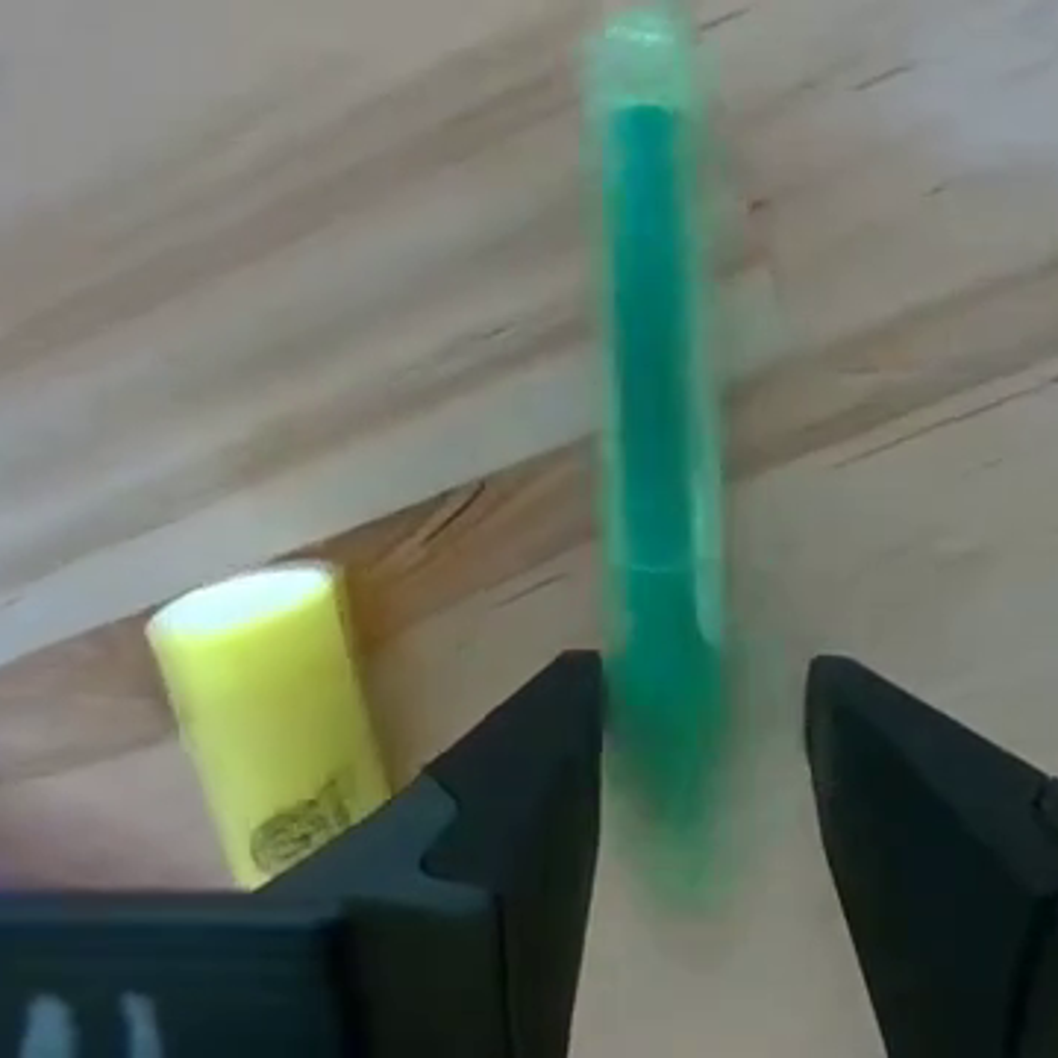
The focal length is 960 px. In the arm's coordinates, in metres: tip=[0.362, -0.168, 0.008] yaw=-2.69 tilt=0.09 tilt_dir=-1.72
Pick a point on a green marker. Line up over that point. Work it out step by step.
Green marker: at (650, 504)
Going straight down, the gripper lands at: (718, 696)
Error right in the image ≈ -0.007 m
Error up in the image ≈ 0.024 m
Image right, in the arm's axes = (cos(yaw), sin(yaw)) = (cos(-2.69), sin(-2.69)) = (-0.900, -0.436)
Image up, in the arm's axes = (-sin(yaw), cos(yaw)) = (0.436, -0.900)
Move = error right × image right + error up × image up = -0.007 × (-0.900, -0.436) + 0.024 × (0.436, -0.900) = (0.017, -0.019) m
Target = tip + move = (0.362, -0.168) + (0.017, -0.019) = (0.379, -0.187) m
Distance to move = √(0.017² + (-0.019)²) = 0.025 m
Lined up before the move (within 0.02 m)? 0.025 ≥ 0.02, so no
